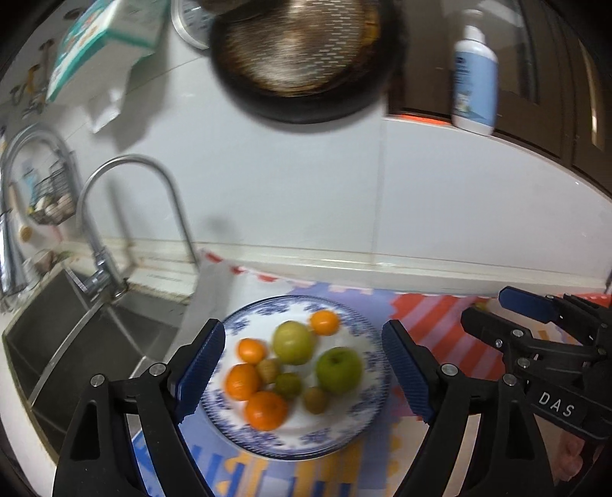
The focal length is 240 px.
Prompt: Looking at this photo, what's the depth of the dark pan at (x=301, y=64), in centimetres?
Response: 16.9 cm.

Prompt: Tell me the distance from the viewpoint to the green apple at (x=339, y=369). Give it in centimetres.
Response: 20.0 cm.

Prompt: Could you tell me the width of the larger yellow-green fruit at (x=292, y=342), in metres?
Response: 0.047 m.

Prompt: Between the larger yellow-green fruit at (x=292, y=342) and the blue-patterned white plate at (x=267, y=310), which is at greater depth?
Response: The blue-patterned white plate.

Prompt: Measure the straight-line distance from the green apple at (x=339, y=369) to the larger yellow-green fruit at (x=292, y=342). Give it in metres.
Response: 0.059 m.

